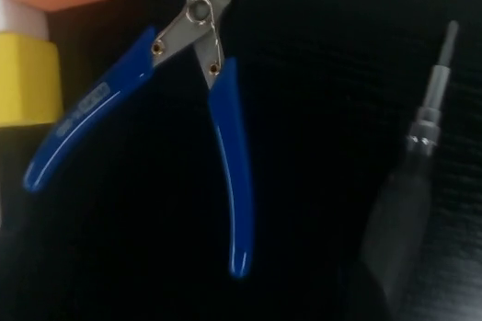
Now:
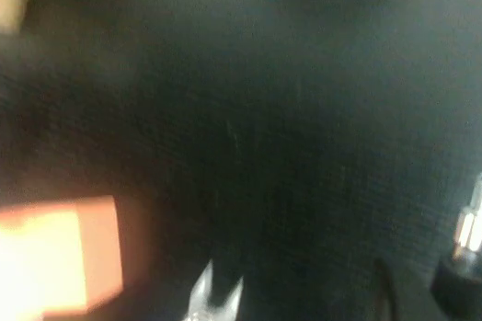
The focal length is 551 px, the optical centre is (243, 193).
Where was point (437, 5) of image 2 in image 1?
out of view
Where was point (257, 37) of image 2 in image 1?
out of view
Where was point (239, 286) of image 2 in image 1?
out of view
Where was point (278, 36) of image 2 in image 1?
out of view
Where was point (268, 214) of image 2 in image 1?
out of view
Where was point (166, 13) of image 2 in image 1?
out of view
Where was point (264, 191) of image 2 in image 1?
out of view
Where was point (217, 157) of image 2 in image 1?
out of view
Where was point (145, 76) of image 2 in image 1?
out of view
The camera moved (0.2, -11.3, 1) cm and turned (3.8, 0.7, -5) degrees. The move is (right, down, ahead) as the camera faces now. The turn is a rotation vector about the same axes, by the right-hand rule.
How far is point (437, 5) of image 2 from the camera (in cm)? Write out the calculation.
In image 1: out of view, so can't triangulate
Depth by eye ≈ 21.1 cm
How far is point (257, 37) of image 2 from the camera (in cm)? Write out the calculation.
In image 1: out of view, so can't triangulate
Depth by eye ≈ 21.9 cm
